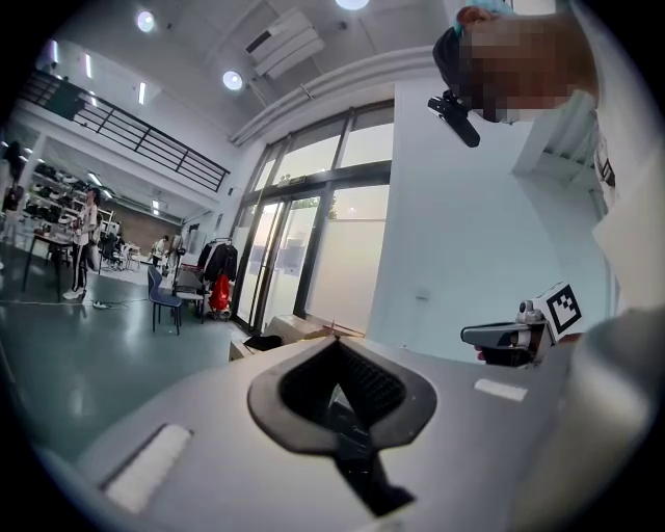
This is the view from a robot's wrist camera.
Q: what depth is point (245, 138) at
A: 342.7 centimetres.
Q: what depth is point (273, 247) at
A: 233.6 centimetres.
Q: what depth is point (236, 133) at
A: 326.4 centimetres.
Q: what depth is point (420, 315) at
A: 102.2 centimetres.
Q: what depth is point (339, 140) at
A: 221.1 centimetres.
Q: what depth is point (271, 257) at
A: 230.9 centimetres.
